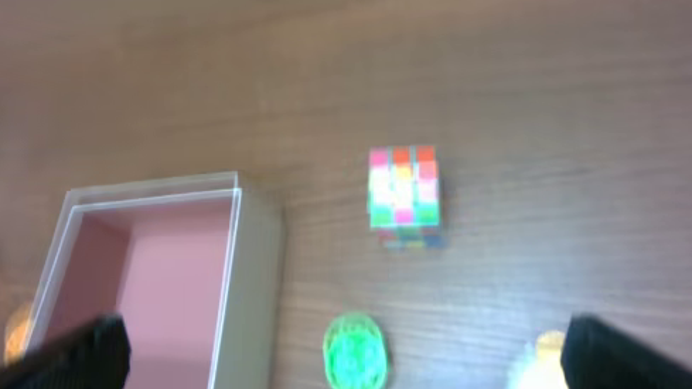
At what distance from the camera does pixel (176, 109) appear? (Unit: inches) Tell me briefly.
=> Pixel (176, 109) appears at a camera distance of 22.9 inches.
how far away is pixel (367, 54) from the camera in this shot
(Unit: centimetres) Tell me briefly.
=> Pixel (367, 54) has a depth from the camera of 51.5 centimetres.
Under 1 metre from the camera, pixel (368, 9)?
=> yes
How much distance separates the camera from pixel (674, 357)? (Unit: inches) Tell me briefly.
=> Seen from the camera, pixel (674, 357) lies at a depth of 12.8 inches.
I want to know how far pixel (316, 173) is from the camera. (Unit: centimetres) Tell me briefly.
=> Measured from the camera, pixel (316, 173) is 47.6 centimetres away.
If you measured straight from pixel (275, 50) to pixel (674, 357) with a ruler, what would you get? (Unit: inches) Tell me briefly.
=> The straight-line distance between pixel (275, 50) and pixel (674, 357) is 19.5 inches.
